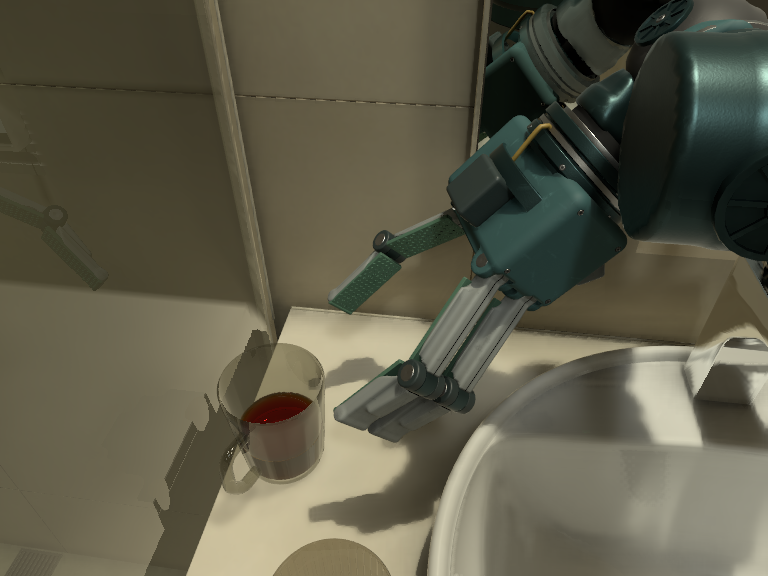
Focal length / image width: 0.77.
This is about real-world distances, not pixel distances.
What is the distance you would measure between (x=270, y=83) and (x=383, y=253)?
0.597ft

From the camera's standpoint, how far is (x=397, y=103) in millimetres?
520

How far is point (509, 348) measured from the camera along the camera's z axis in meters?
0.646

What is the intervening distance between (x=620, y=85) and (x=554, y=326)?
0.347 metres

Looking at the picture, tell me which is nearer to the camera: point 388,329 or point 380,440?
point 380,440

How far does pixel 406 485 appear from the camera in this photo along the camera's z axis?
52.2 cm

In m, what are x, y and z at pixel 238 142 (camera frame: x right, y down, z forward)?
(-0.137, -0.137, 0.559)

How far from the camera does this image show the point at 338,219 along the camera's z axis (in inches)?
23.94

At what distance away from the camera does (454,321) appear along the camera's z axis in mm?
386

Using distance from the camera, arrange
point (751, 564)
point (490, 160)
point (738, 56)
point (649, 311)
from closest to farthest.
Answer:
point (738, 56)
point (490, 160)
point (751, 564)
point (649, 311)

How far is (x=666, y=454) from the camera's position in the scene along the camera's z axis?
48.1 cm

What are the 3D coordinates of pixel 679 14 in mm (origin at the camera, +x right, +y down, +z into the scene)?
(169, -156, 338)

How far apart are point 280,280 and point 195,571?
31.3 centimetres

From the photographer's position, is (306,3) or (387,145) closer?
(306,3)

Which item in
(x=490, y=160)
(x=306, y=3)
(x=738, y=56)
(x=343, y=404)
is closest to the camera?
(x=738, y=56)

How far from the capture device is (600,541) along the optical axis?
20.68 inches

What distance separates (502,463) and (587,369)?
0.377 feet

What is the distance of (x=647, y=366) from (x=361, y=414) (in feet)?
0.912

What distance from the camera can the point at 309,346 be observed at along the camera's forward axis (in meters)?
0.652

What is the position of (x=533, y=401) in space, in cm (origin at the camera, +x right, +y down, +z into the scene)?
(12.7, 9.7, 50.4)

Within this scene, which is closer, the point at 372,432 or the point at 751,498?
the point at 372,432

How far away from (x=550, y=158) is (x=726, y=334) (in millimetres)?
216

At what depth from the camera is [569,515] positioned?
0.522 m
